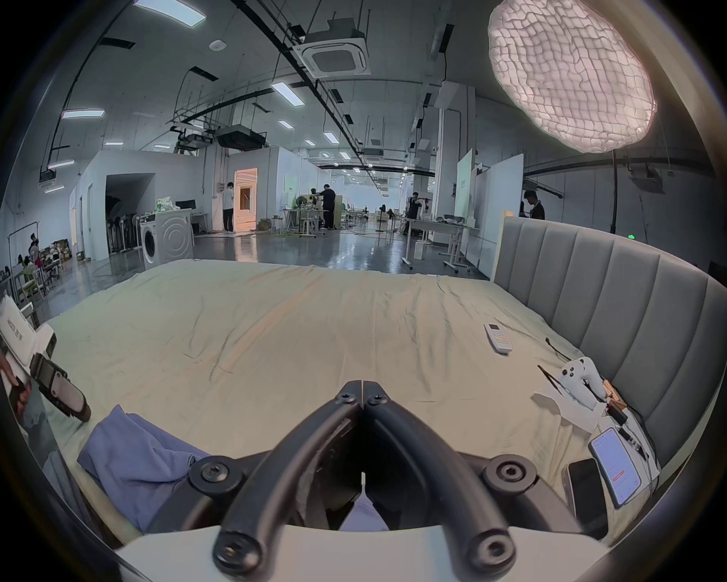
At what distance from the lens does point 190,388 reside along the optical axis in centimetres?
26.8

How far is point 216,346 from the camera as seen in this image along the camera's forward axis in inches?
15.34

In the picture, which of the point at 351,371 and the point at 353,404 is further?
the point at 351,371

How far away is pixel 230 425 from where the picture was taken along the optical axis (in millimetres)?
231

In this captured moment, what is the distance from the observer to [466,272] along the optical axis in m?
3.23

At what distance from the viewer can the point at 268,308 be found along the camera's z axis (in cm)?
58.6

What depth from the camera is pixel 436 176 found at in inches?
206.51

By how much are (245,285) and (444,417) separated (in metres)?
0.76

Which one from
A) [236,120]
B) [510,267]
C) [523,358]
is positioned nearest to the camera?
[523,358]

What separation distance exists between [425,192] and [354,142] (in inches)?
122.64

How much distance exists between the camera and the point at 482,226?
3198mm

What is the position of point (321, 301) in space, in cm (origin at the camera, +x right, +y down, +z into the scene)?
(-13.2, 3.3, 66.0)

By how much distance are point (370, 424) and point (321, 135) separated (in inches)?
324.41

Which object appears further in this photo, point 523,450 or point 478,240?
point 478,240

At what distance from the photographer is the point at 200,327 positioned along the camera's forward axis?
0.44m

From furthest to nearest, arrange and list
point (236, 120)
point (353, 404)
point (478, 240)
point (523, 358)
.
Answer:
point (236, 120), point (478, 240), point (523, 358), point (353, 404)

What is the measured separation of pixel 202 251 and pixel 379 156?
6217 millimetres

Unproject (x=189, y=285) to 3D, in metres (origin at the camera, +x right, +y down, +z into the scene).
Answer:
(-0.705, -0.022, 0.687)

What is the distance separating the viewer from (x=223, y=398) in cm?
27.3

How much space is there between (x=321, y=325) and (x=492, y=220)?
3254 mm

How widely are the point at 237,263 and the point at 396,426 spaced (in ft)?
3.99

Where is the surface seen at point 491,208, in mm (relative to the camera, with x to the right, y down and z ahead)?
(1980, -1284, 2797)
